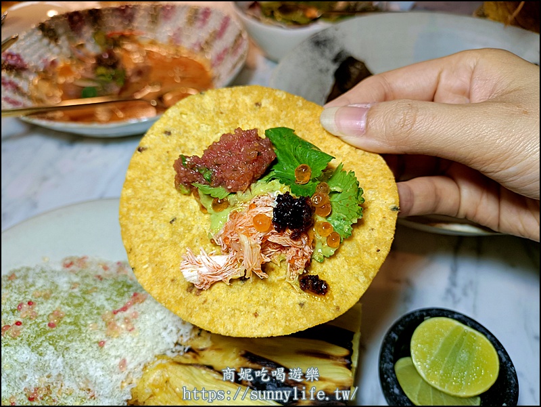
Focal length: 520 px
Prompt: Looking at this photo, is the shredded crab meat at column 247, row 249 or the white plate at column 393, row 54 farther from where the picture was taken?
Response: white plate

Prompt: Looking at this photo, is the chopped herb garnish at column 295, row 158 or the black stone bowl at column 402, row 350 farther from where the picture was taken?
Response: black stone bowl

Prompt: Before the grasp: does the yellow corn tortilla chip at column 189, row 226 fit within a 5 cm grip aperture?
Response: nope

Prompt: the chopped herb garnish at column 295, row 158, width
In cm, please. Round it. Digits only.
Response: 3

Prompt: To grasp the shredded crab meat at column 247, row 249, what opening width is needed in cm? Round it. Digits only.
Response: 3

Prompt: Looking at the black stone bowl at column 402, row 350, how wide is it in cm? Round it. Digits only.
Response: 7

